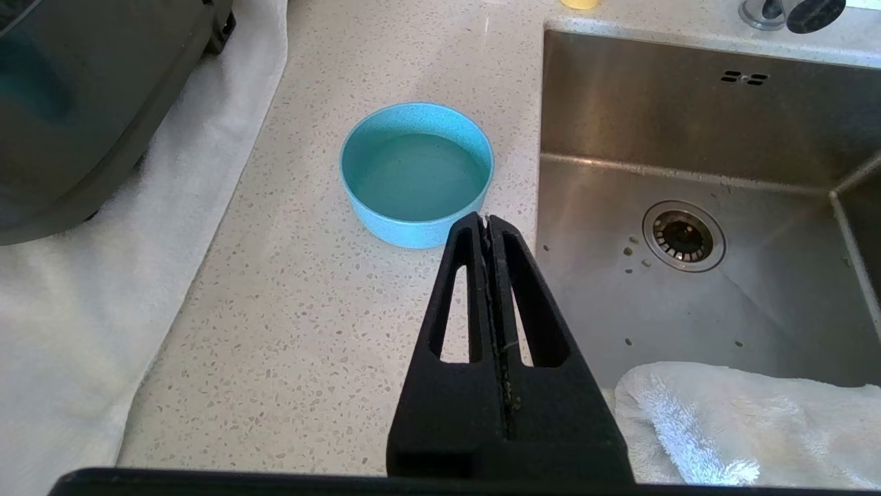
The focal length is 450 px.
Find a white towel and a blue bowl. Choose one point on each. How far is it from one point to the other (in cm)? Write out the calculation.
White towel: pixel (69, 311), depth ≈ 31.2 cm
Blue bowl: pixel (385, 227), depth ≈ 32.3 cm
Offset in the image plane ≈ 23.0 cm
Depth offset = 32.3 - 31.2 = 1.1 cm
Distance = √(offset in the image plane² + depth offset²) = √(23.0² + 1.1²) = 23.0 cm
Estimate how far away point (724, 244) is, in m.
0.541
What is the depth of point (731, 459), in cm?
23.4
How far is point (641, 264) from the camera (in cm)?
52.3
